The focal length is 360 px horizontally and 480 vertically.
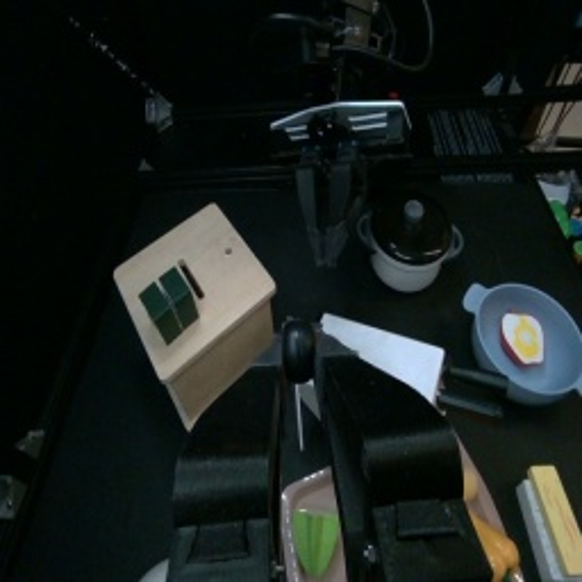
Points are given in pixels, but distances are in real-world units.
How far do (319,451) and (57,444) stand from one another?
13.02 inches

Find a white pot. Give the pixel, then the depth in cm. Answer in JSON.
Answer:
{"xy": [417, 246], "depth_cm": 48.7}

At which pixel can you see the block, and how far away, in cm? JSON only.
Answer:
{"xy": [171, 303], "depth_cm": 36.0}

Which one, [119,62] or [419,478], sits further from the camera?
[119,62]

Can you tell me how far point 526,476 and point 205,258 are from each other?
1.367 feet

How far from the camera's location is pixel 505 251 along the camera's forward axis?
555 millimetres

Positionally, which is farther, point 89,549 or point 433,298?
point 433,298

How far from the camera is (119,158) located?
25.30 inches

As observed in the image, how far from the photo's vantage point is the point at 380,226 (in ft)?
1.676

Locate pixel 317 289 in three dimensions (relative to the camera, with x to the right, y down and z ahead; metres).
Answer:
(0.038, -0.005, 0.541)

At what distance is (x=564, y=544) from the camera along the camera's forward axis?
33.7 cm

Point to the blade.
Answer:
(392, 358)

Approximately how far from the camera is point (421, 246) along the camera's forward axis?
1.595 ft

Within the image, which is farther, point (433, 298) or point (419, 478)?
point (433, 298)

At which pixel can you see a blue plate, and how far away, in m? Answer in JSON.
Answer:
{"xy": [567, 355], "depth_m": 0.427}

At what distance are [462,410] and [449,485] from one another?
1.365ft

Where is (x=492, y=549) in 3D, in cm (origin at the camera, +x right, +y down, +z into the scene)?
(19.0, 18.2, 33.5)

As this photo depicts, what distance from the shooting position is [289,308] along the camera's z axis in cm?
52.8

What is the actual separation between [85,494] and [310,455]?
268 millimetres

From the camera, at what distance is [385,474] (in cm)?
7.2

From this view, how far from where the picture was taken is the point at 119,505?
0.409 metres
